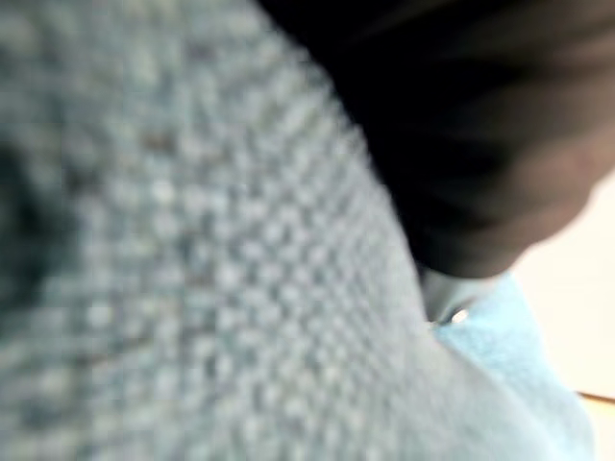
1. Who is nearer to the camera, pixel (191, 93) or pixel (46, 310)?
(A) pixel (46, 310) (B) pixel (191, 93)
A
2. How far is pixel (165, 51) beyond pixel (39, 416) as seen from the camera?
2 centimeters
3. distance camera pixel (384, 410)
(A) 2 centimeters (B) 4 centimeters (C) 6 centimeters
C
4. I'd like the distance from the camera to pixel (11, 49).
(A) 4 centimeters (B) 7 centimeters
A
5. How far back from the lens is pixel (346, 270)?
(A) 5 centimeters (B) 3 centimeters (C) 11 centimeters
A
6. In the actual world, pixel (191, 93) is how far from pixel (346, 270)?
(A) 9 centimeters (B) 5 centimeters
B
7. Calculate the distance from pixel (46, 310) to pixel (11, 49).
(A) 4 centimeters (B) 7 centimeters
A
